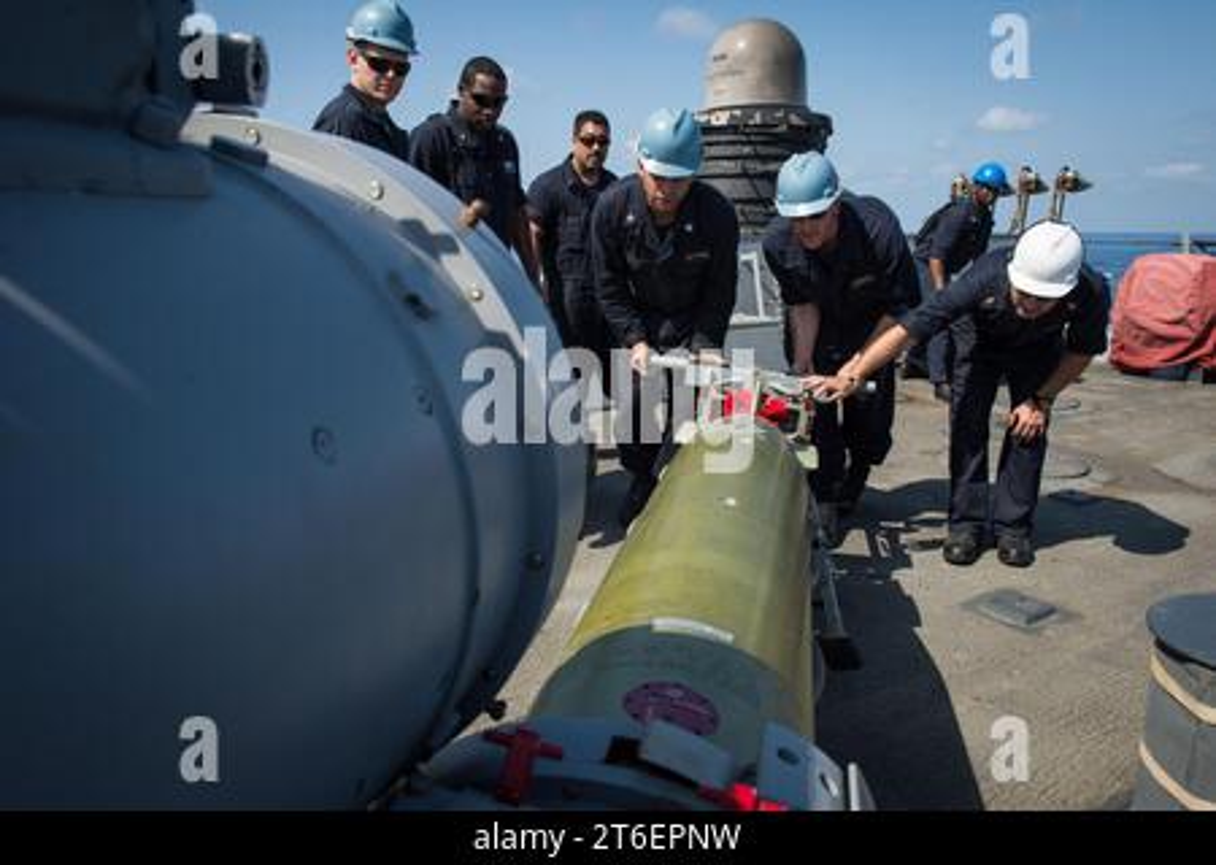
straight-line distance the sailor in white hard hat at x=1014, y=347 to the white hard hat at x=1047, y=260 ... 49 centimeters
viewer distance to the sailor at x=663, y=271 ... 497 centimeters
the white hard hat at x=1047, y=260 width ... 23 centimeters
object width the sailor at x=663, y=271 ... 53 centimeters
